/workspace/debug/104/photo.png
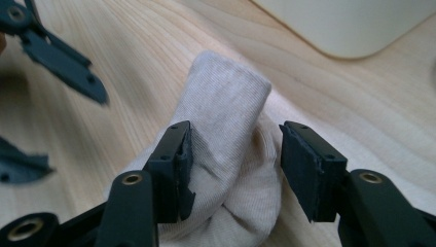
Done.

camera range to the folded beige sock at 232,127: 3.3 inches.
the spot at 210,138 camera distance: 3.4 inches.
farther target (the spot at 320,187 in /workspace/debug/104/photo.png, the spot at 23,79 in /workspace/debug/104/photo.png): The spot at 23,79 in /workspace/debug/104/photo.png.
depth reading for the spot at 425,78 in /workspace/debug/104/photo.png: 4.8 inches.
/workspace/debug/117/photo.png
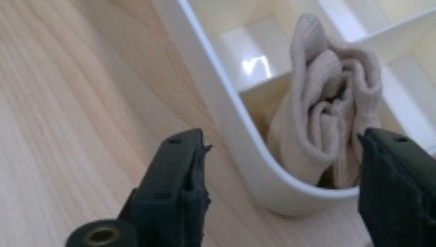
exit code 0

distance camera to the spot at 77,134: 8.5 inches.
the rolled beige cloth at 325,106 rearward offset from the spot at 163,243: 2.9 inches.
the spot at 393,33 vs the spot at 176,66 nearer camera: The spot at 393,33.
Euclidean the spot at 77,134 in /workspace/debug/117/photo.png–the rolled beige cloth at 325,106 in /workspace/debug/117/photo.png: 5.1 inches.
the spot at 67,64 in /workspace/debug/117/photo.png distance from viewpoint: 9.1 inches.
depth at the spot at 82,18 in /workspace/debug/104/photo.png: 8.2 inches.
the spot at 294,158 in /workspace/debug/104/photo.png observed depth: 3.2 inches.
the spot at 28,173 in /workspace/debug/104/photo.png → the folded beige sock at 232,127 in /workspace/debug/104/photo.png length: 3.5 inches.
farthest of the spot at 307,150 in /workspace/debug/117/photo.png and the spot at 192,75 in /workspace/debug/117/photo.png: The spot at 192,75 in /workspace/debug/117/photo.png.
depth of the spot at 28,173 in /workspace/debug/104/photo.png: 3.7 inches.
